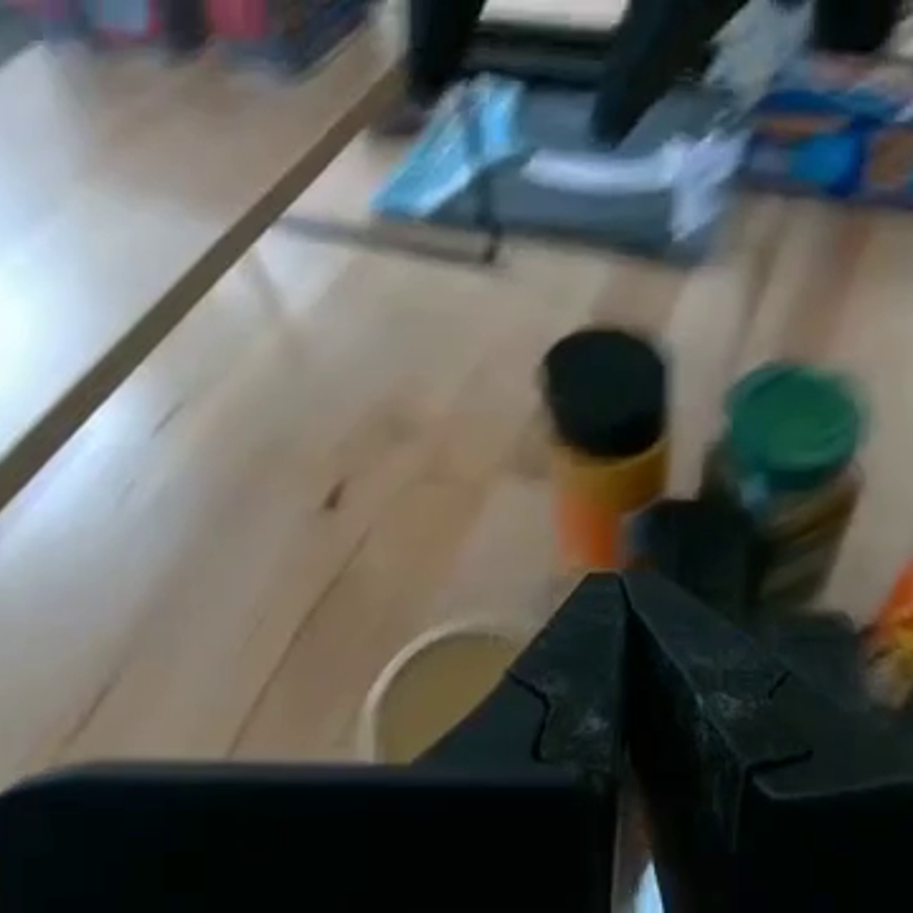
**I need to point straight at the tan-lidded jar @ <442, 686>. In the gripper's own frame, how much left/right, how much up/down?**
left 1.4 in; down 2.9 in

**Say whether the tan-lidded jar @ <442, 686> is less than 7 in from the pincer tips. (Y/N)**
Y

